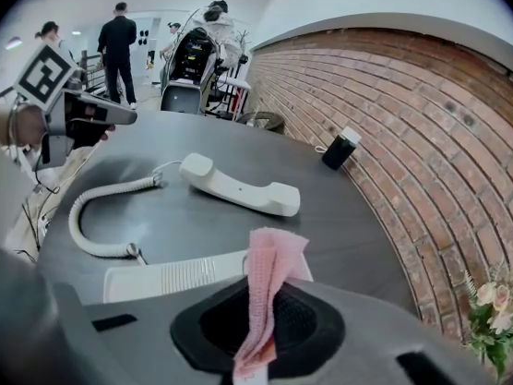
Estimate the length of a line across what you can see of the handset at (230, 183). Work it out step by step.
Real size ≈ 19.4 cm
Edge pixels: (180, 166), (299, 207)
Size in pixels = sqrt((299 - 180)^2 + (207 - 166)^2) = 126 px
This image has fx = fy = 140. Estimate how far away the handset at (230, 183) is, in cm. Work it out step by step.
Distance from the camera = focal length * real size / size in pixels = 140 * 19.4 / 126 = 21.6 cm
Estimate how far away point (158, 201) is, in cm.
18.3
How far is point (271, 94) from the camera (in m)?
1.314
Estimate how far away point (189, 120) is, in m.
0.360
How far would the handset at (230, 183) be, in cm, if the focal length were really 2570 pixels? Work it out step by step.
Distance from the camera = focal length * real size / size in pixels = 2570 * 19.4 / 126 = 395.7 cm
